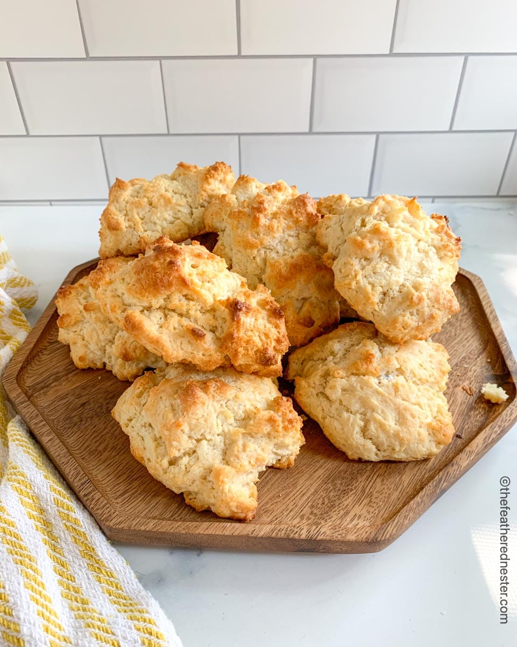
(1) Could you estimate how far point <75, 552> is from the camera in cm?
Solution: 35.5
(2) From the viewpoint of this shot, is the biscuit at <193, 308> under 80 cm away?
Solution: Yep
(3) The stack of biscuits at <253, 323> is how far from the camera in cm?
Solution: 37.0
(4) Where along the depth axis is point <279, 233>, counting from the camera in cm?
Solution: 40.6
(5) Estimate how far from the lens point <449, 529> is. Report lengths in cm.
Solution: 37.2
